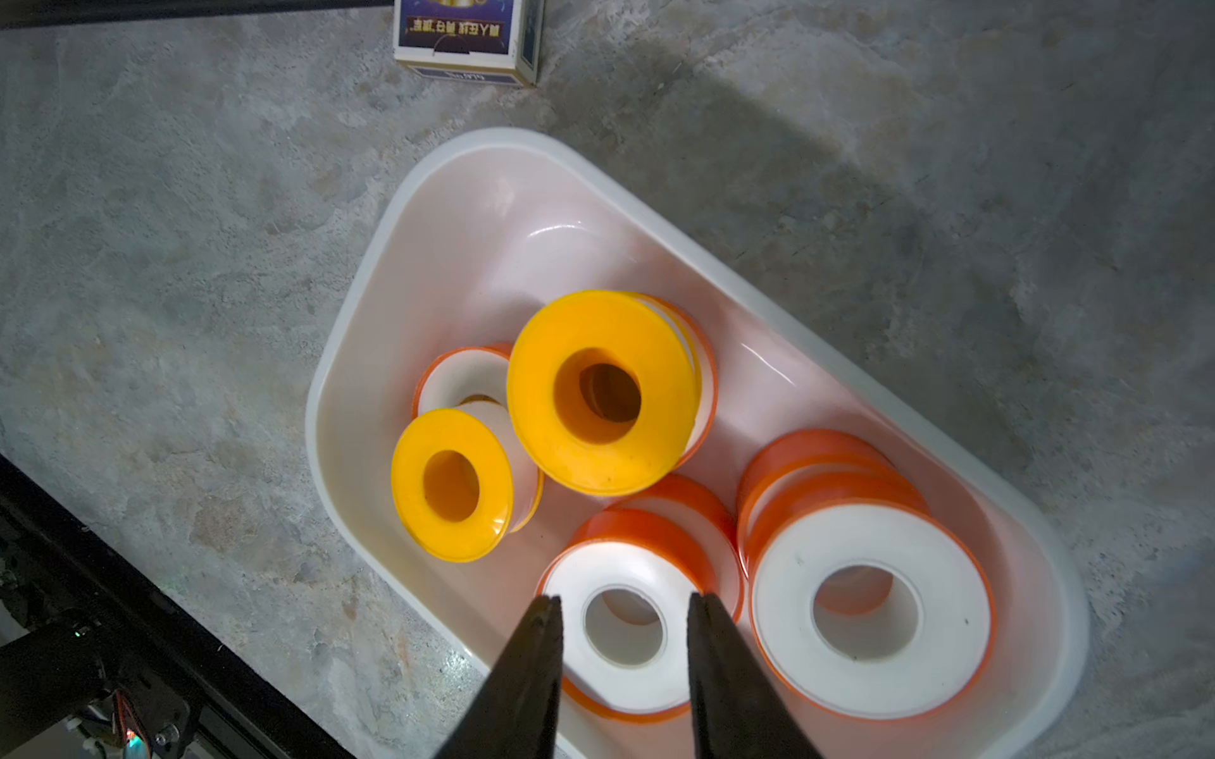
the yellow sealing tape roll @ 605,446 camera distance: 13 centimeters
the yellow sealing tape roll @ 605,446 physical width: 6 centimeters
the white storage box @ 508,228 camera depth: 19 centimeters
